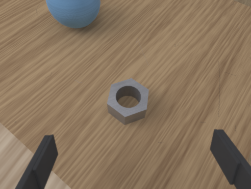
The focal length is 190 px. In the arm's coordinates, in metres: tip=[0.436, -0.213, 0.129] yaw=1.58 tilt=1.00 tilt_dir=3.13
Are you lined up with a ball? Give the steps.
Ball: pixel (74, 12)
Where the gripper would land if lowered vertically: (130, 159)
Offset right in the image ≈ -0.061 m
Offset up in the image ≈ 0.157 m
Image right, in the arm's axes = (cos(yaw), sin(yaw)) = (cos(1.58), sin(1.58)) = (-0.009, 1.000)
Image up, in the arm's axes = (-sin(yaw), cos(yaw)) = (-1.000, -0.009)
Move = offset right × image right + offset up × image up = -0.061 × (-0.009, 1.000) + 0.157 × (-1.000, -0.009) = (-0.156, -0.062) m
Target = tip + move = (0.436, -0.213) + (-0.156, -0.062) = (0.280, -0.275) m
Distance to move = √((-0.156)² + (-0.062)²) = 0.168 m
Lined up (within 0.02 m)? 0.168 ≥ 0.02, so no
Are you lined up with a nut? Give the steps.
Nut: pixel (130, 91)
Where the gripper would land if lowered vertically: (130, 159)
Offset right in the image ≈ 0.003 m
Offset up in the image ≈ 0.067 m
Image right, in the arm's axes = (cos(yaw), sin(yaw)) = (cos(1.58), sin(1.58)) = (-0.009, 1.000)
Image up, in the arm's axes = (-sin(yaw), cos(yaw)) = (-1.000, -0.009)
Move = offset right × image right + offset up × image up = 0.003 × (-0.009, 1.000) + 0.067 × (-1.000, -0.009) = (-0.067, 0.002) m
Target = tip + move = (0.436, -0.213) + (-0.067, 0.002) = (0.369, -0.211) m
Distance to move = √((-0.067)² + 0.002²) = 0.067 m
Lined up (within 0.02 m)? 0.067 ≥ 0.02, so no
